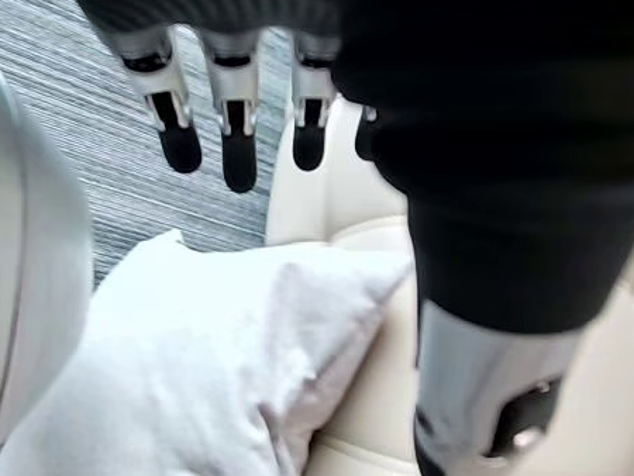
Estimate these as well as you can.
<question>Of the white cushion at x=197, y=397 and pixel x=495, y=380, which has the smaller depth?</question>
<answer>Pixel x=495, y=380</answer>
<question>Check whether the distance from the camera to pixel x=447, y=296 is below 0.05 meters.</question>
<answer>Nope</answer>
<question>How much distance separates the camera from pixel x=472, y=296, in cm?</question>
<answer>7.3 centimeters</answer>
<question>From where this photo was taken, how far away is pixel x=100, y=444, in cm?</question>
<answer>31.4 centimeters</answer>
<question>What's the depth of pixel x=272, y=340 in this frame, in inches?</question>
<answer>11.9 inches</answer>
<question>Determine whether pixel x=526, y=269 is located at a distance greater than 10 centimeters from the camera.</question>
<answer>Nope</answer>
